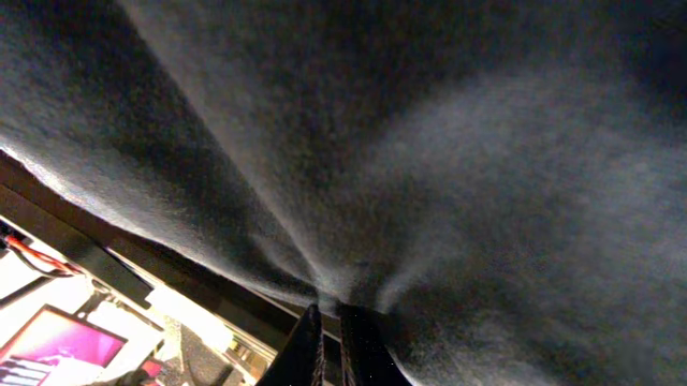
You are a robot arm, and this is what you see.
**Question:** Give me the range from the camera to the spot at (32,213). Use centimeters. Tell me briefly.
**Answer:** Approximately 13.4 cm.

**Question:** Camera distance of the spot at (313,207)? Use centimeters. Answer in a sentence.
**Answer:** Its depth is about 6.9 cm.

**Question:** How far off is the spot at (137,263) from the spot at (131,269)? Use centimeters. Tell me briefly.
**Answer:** Somewhere around 1.1 cm.

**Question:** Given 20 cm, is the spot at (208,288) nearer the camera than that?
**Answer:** yes

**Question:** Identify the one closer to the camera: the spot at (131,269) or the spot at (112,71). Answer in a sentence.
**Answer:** The spot at (112,71) is nearer the lens.

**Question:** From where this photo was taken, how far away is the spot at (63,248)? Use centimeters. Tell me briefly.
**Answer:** Roughly 12.8 cm from the viewpoint.

